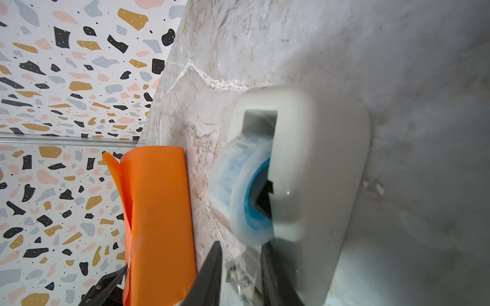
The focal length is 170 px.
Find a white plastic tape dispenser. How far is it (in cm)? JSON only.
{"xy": [284, 175], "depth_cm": 6.5}
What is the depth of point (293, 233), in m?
0.071
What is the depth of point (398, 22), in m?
0.078
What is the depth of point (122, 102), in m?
0.606
